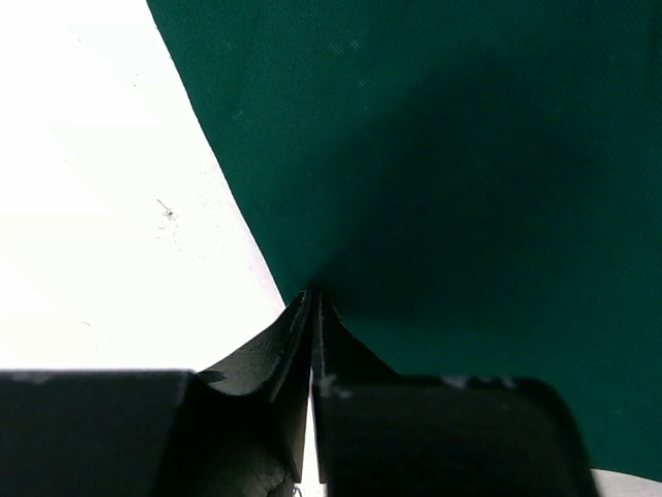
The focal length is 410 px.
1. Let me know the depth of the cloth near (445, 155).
10.8 centimetres
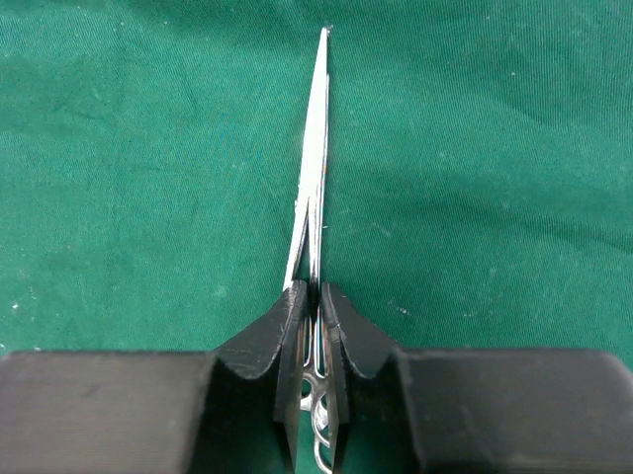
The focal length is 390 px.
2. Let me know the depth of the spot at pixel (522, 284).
14.9 centimetres
